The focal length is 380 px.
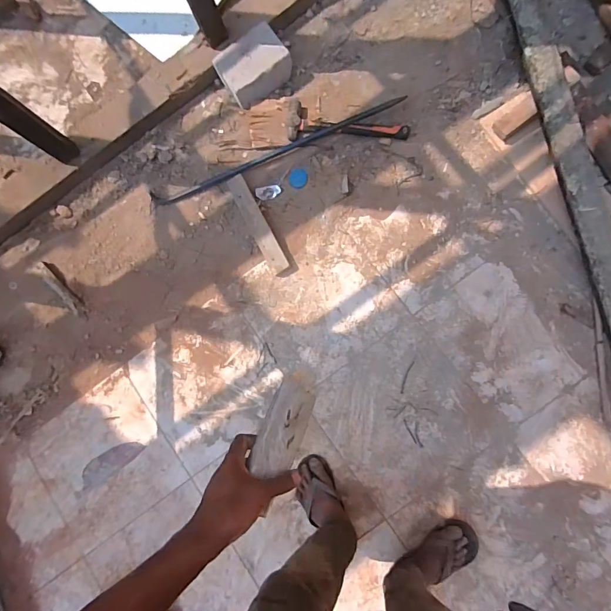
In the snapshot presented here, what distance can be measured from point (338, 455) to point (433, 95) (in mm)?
1062

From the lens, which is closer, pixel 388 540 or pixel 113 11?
pixel 388 540

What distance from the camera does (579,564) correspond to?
969 millimetres

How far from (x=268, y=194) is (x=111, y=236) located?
1.705 feet

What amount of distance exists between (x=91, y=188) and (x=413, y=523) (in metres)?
1.40

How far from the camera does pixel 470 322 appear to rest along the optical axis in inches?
41.72

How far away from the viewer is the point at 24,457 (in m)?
1.15

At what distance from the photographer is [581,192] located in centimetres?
93.8

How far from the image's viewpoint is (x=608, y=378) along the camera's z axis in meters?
0.98

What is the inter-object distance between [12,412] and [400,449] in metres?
1.17

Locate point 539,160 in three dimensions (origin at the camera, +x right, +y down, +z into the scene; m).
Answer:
(0.636, -0.396, 1.044)

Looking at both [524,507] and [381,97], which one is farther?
[381,97]

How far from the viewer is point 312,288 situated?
1128mm

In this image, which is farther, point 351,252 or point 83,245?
point 83,245

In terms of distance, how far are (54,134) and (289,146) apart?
677 millimetres

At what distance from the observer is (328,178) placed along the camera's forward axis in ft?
3.78

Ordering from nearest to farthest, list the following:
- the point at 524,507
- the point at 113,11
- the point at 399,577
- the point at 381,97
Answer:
the point at 399,577 < the point at 524,507 < the point at 381,97 < the point at 113,11

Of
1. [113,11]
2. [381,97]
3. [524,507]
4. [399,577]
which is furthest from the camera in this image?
[113,11]

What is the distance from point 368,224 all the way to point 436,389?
508 millimetres

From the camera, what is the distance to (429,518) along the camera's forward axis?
1023 mm

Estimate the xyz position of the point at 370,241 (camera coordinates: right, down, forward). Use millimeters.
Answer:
(190, -186, 1119)

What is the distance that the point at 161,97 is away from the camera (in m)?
1.18

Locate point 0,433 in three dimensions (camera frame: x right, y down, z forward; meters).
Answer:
(-0.931, 0.391, 1.169)
